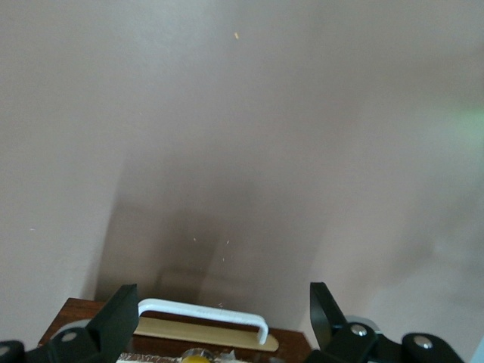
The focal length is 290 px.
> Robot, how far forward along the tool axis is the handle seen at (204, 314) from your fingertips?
Around 6.6 inches forward.
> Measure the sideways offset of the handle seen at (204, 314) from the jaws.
It's 1.3 inches left.
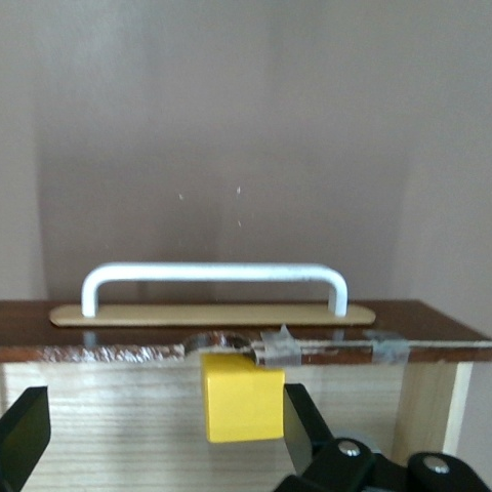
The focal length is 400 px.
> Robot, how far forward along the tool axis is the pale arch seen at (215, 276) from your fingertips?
Around 3.3 inches forward.
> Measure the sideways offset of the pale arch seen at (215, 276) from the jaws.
It's 1.0 inches right.
